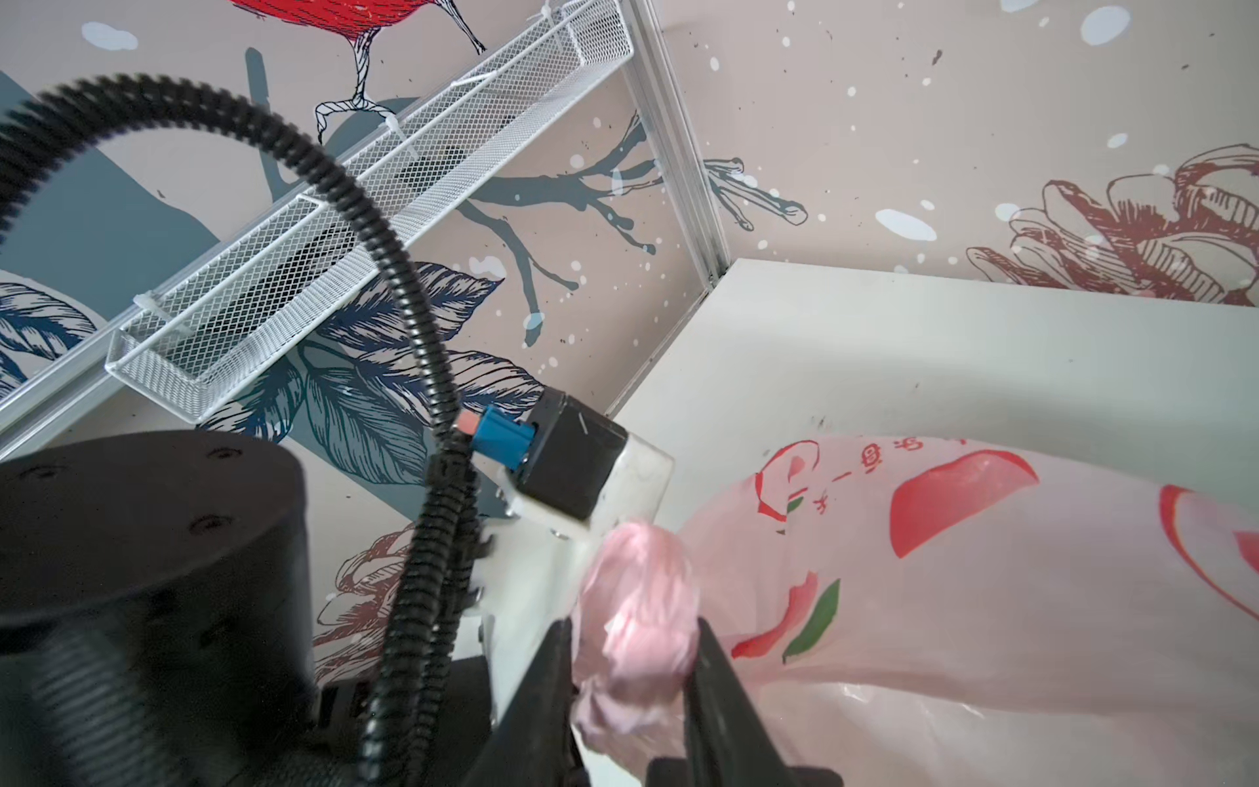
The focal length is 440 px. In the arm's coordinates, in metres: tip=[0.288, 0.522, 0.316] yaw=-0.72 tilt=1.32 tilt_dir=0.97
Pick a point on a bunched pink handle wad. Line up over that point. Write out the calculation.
Bunched pink handle wad: pixel (637, 601)
Where the gripper would land: (622, 639)
Gap right in the image ~ 0.009 m
Gap up in the image ~ 0.002 m
Image right, in the arm's axes = (cos(yaw), sin(yaw)) = (cos(-0.72), sin(-0.72)) = (0.752, -0.659)
Image up, in the arm's axes = (-sin(yaw), cos(yaw)) = (0.659, 0.752)
Move = gap right * image right + gap up * image up = 0.009 * (0.752, -0.659) + 0.002 * (0.659, 0.752) = (0.008, -0.004) m
Goal = tip + move = (0.288, 0.522) + (0.008, -0.004) = (0.296, 0.518) m
Length of the move = sqrt(0.008**2 + (-0.004)**2) = 0.009 m
Lined up to begin with (within 0.02 m)? 0.009 < 0.02, so yes
